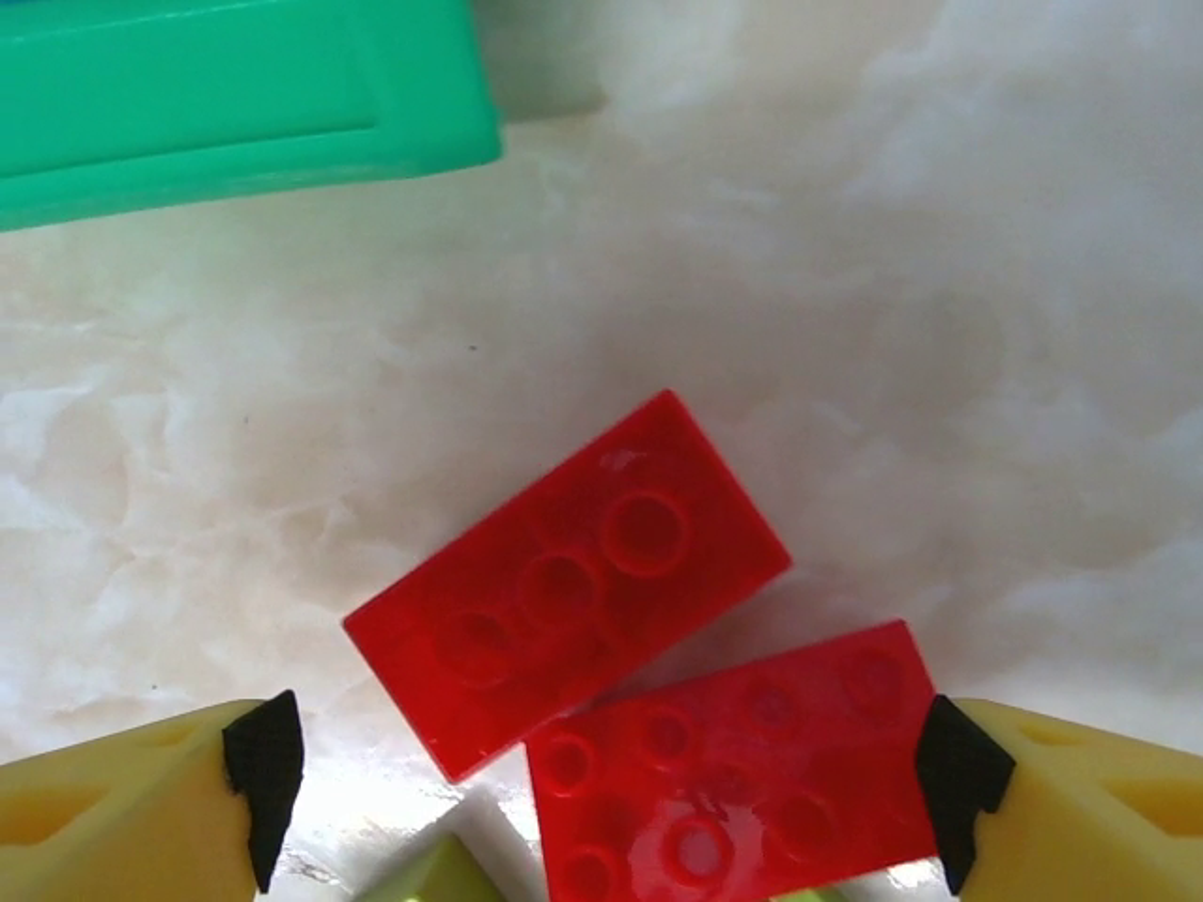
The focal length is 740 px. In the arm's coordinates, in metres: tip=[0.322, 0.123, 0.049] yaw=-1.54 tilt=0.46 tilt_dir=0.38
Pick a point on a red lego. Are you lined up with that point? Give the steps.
Red lego: pixel (636, 540)
Where the gripper would land: (627, 687)
Gap right in the image ≈ 0.002 m
Gap up in the image ≈ 0.023 m
Image right, in the arm's axes = (cos(yaw), sin(yaw)) = (cos(-1.54), sin(-1.54)) = (0.031, -1.000)
Image up, in the arm's axes = (-sin(yaw), cos(yaw)) = (1.000, 0.031)
Move = gap right × image right + gap up × image up = 0.002 × (0.031, -1.000) + 0.023 × (1.000, 0.031) = (0.023, -0.001) m
New position = tip + move = (0.322, 0.123) + (0.023, -0.001) = (0.345, 0.122) m
Distance to move = √(0.023² + (-0.001)²) = 0.023 m
Lined up (within 0.02 m)? 0.023 ≥ 0.02, so no
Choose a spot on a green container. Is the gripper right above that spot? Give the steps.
Green container: pixel (140, 104)
Where the gripper would land: (627, 687)
Gap right in the image ≈ -0.065 m
Gap up in the image ≈ 0.085 m
Image right, in the arm's axes = (cos(yaw), sin(yaw)) = (cos(-1.54), sin(-1.54)) = (0.031, -1.000)
Image up, in the arm's axes = (-sin(yaw), cos(yaw)) = (1.000, 0.031)
Move = gap right × image right + gap up × image up = -0.065 × (0.031, -1.000) + 0.085 × (1.000, 0.031) = (0.083, 0.068) m
New position = tip + move = (0.322, 0.123) + (0.083, 0.068) = (0.405, 0.191) m
Distance to move = √(0.083² + 0.068²) = 0.107 m
Lined up (within 0.02 m)? 0.107 ≥ 0.02, so no
